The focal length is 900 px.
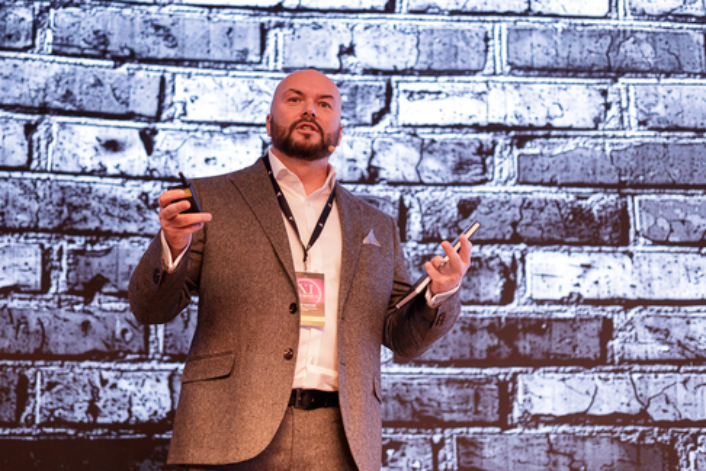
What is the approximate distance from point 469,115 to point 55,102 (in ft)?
3.49

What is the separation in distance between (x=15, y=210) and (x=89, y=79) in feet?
1.24

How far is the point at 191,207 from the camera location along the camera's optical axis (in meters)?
1.56

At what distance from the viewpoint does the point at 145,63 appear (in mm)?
2264

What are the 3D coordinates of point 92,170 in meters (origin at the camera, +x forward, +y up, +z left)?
(2.19, 0.16, 0.64)

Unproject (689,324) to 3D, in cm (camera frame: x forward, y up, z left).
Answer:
(241, -23, -87)

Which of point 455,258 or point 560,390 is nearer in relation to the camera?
point 455,258

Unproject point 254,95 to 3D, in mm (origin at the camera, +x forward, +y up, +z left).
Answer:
(2294, 359, 251)

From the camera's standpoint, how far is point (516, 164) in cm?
240

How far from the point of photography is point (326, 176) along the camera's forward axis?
2.03 meters

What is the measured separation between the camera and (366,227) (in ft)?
6.37

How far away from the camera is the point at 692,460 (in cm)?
236

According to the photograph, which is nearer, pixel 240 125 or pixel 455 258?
pixel 455 258

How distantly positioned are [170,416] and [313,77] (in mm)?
867

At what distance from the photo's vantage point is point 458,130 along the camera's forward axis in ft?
7.81

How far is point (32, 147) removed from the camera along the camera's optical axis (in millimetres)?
2167

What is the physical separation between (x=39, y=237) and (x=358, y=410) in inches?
36.5

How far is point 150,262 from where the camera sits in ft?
5.56

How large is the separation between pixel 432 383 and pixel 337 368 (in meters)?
0.58

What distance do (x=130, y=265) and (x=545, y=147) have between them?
44.1 inches

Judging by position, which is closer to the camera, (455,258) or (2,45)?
(455,258)
